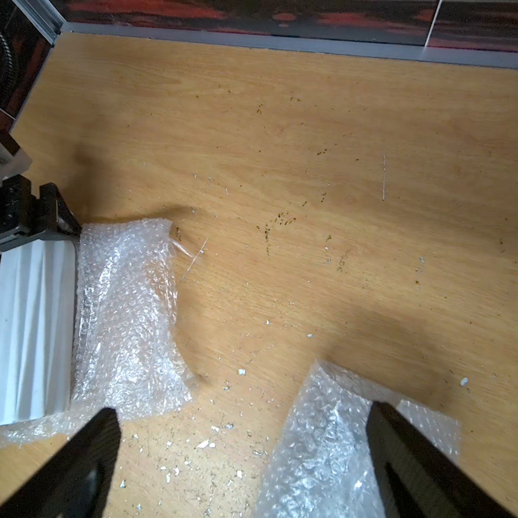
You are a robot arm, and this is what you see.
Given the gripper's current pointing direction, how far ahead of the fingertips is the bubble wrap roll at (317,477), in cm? 5.0
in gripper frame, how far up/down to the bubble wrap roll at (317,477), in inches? down 4.8
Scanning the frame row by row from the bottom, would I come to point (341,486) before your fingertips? yes
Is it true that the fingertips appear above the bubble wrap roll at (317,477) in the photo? yes
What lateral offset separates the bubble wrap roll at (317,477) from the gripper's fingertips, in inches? right 2.1
